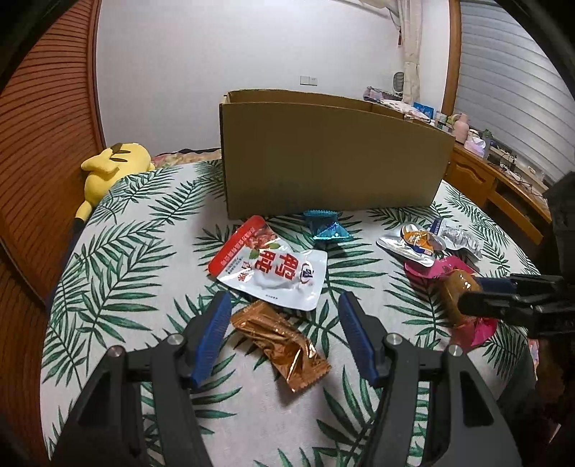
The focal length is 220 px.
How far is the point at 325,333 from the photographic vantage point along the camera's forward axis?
0.144 metres

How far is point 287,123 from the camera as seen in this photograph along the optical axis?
176 mm

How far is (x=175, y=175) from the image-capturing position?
1.039 ft

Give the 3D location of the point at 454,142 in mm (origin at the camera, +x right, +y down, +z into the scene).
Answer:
(239, -136, 223)

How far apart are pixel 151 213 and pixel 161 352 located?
228mm

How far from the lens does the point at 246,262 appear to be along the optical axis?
180 millimetres

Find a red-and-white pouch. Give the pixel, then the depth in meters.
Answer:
[270, 266], 0.174 meters

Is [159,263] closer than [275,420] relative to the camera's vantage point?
No

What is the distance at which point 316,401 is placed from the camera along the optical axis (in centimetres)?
10.6

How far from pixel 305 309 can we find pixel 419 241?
0.152 meters

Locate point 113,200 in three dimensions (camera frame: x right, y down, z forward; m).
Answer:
(-0.266, -0.058, 0.260)

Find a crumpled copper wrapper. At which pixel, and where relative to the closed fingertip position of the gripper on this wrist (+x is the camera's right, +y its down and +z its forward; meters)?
[284,345], offset (-0.001, 0.029, -0.009)

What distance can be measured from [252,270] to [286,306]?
4.2 cm

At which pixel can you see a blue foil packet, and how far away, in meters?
(327,226), 0.212 meters

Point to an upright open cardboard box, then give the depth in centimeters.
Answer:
(331, 161), 21.3 centimeters

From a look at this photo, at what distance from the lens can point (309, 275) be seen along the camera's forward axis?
0.169 metres

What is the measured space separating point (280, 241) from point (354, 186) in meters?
0.114

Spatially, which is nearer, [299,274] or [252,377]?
[252,377]

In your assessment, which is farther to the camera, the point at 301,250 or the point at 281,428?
the point at 301,250

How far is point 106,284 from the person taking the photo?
0.152m

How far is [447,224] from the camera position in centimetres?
24.6
